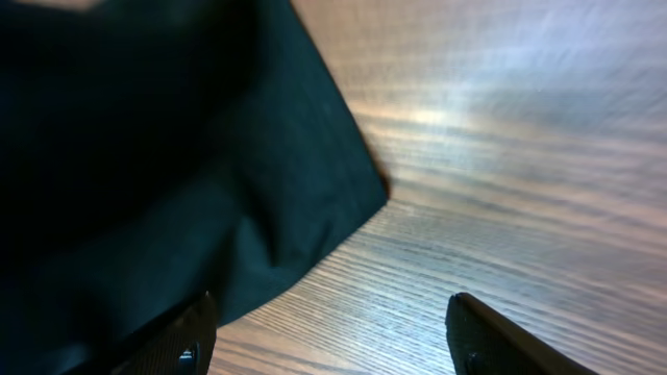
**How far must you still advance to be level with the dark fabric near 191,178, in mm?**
130 millimeters forward.

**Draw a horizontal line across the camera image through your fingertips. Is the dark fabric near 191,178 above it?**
Yes.

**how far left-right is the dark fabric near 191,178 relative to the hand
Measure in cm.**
Roughly 9.2 centimeters to the left.

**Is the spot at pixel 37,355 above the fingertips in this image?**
No.

